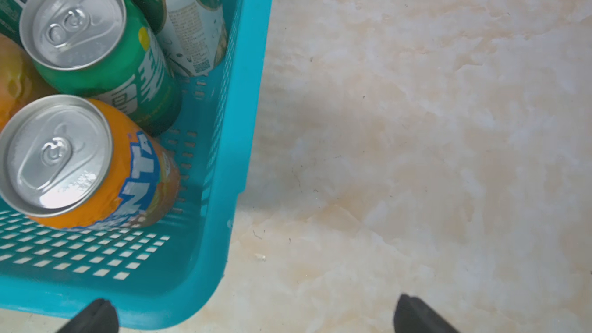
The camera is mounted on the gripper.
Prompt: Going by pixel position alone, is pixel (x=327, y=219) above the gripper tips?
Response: Yes.

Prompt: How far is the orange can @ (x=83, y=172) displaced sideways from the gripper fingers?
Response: 80mm to the left to line up with the orange can @ (x=83, y=172).

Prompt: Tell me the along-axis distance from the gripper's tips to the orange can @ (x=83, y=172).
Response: Close to 50mm.

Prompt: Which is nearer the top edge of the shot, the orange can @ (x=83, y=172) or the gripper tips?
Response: The orange can @ (x=83, y=172) is nearer the top of the shot than the gripper tips.

